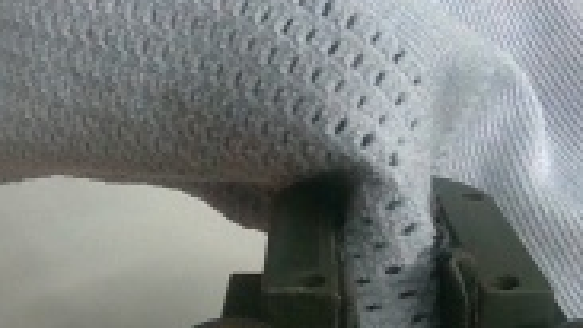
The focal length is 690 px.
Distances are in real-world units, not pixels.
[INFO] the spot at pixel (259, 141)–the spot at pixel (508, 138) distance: 54 mm.
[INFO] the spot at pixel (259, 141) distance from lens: 96 mm.
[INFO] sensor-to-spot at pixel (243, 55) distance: 94 mm.
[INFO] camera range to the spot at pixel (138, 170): 105 mm.
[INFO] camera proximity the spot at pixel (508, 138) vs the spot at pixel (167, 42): The spot at pixel (167, 42).
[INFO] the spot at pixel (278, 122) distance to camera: 94 mm.
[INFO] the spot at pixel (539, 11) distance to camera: 146 mm.
